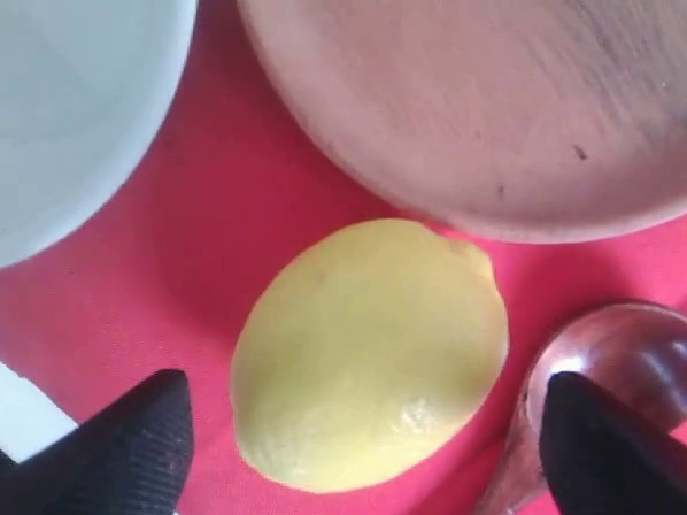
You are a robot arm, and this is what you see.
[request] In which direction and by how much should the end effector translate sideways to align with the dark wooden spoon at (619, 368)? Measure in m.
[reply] Right: 0.064 m.
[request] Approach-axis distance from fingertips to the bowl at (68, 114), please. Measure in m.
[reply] 0.052 m.
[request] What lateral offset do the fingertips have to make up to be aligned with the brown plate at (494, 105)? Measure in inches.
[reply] Right: 1.2 in.
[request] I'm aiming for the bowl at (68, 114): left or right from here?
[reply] Left.
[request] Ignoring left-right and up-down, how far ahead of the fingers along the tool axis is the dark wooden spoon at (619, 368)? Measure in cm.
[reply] 2.6 cm.
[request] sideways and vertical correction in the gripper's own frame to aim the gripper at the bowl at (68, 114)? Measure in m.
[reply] Left: 0.078 m, up: 0.055 m.
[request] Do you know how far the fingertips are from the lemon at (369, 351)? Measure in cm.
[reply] 1.4 cm.
